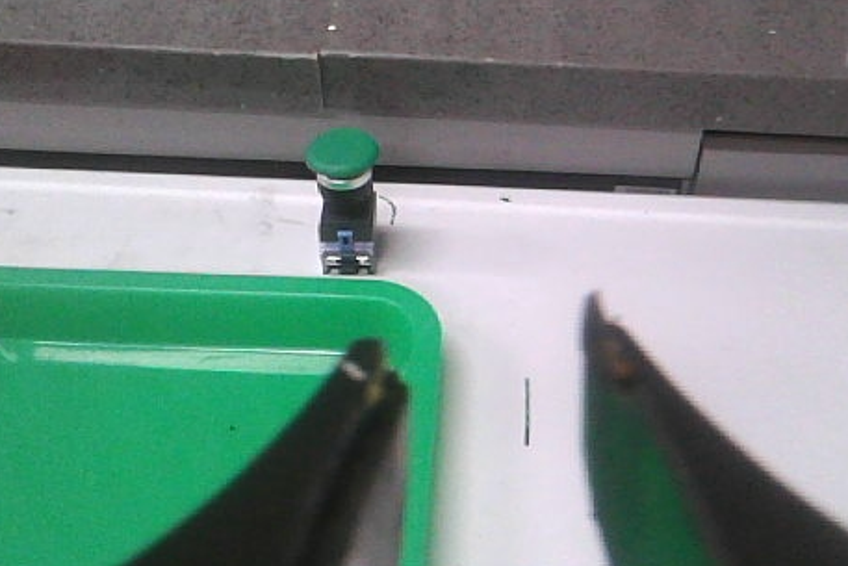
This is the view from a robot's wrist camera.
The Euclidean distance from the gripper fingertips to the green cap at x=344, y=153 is 14.6 in.
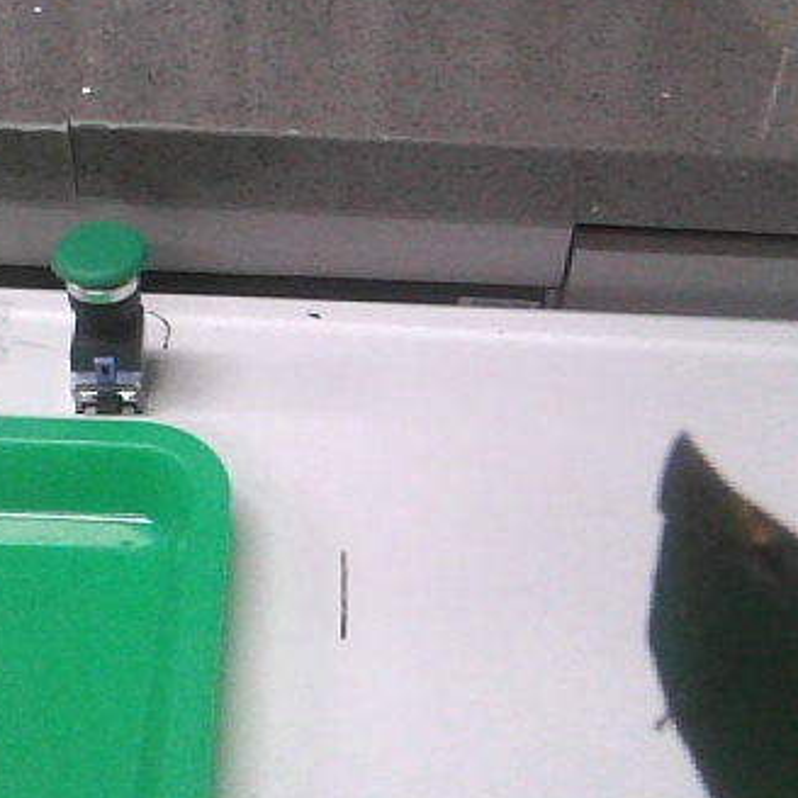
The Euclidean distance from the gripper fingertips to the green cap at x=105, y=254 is 14.6 in.
